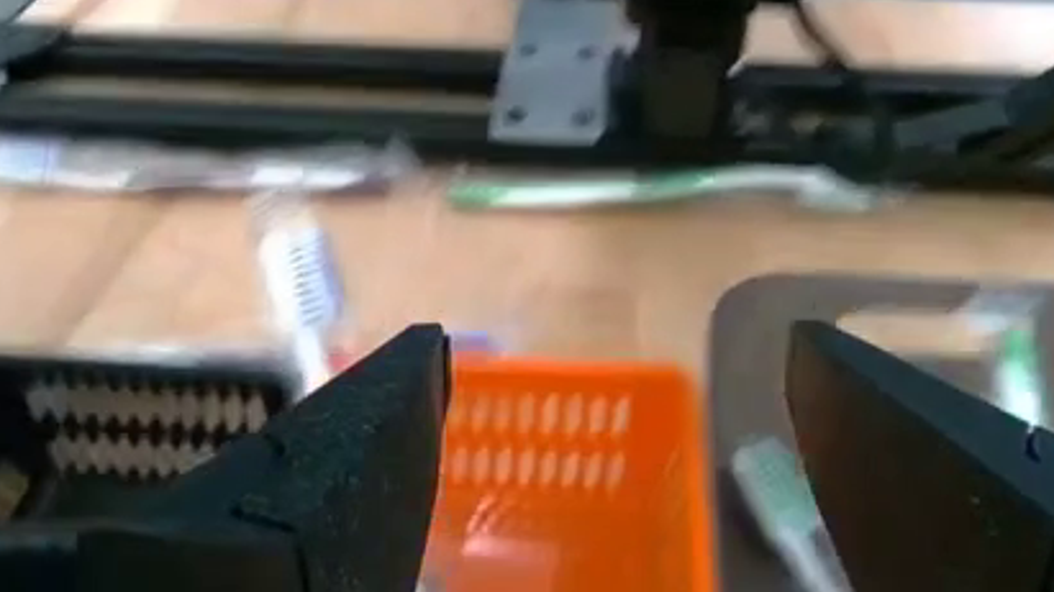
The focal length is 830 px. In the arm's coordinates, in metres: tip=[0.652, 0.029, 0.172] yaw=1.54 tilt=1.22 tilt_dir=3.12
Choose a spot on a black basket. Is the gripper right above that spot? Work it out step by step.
Black basket: pixel (42, 436)
Where the gripper would land: below the image
Offset right in the image ≈ -0.168 m
Offset up in the image ≈ 0.079 m
Image right, in the arm's axes = (cos(yaw), sin(yaw)) = (cos(1.54), sin(1.54)) = (0.031, 1.000)
Image up, in the arm's axes = (-sin(yaw), cos(yaw)) = (-1.000, 0.031)
Move = offset right × image right + offset up × image up = -0.168 × (0.031, 1.000) + 0.079 × (-1.000, 0.031) = (-0.084, -0.166) m
New position = tip + move = (0.652, 0.029) + (-0.084, -0.166) = (0.568, -0.137) m
Length of the move = √((-0.084)² + (-0.166)²) = 0.186 m
Lined up (within 0.02 m)? 0.186 ≥ 0.02, so no
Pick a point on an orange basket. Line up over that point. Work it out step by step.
Orange basket: pixel (570, 565)
Where the gripper would land: below the image
Offset right in the image ≈ -0.003 m
Offset up in the image ≈ 0.050 m
Image right, in the arm's axes = (cos(yaw), sin(yaw)) = (cos(1.54), sin(1.54)) = (0.031, 1.000)
Image up, in the arm's axes = (-sin(yaw), cos(yaw)) = (-1.000, 0.031)
Move = offset right × image right + offset up × image up = -0.003 × (0.031, 1.000) + 0.050 × (-1.000, 0.031) = (-0.050, -0.001) m
New position = tip + move = (0.652, 0.029) + (-0.050, -0.001) = (0.602, 0.028) m
Length of the move = √((-0.050)² + (-0.001)²) = 0.050 m
Lined up to begin with (within 0.02 m)? 0.050 ≥ 0.02, so no
